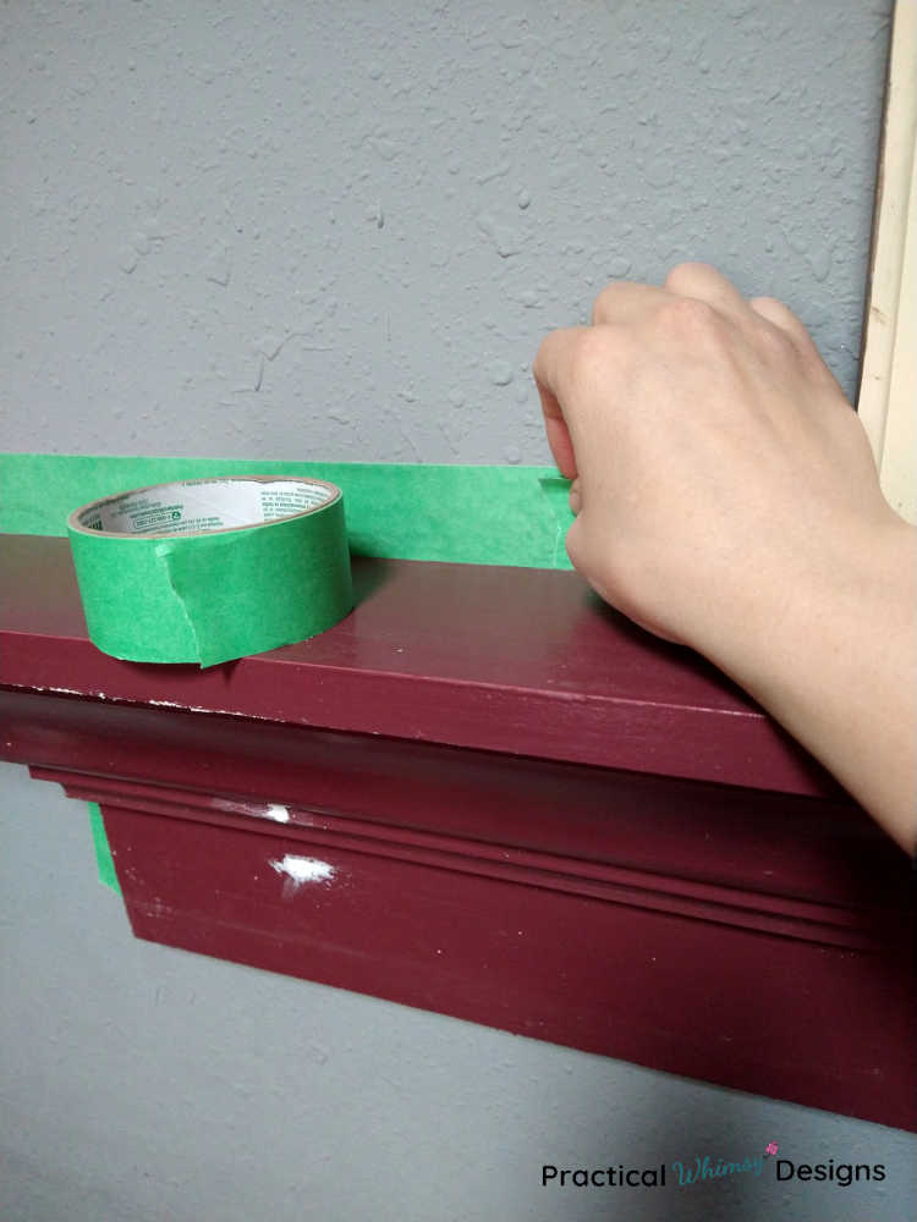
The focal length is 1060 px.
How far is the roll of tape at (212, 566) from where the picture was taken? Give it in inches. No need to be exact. 12
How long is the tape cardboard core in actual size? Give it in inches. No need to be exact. 4
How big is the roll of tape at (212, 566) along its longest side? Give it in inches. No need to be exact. 3
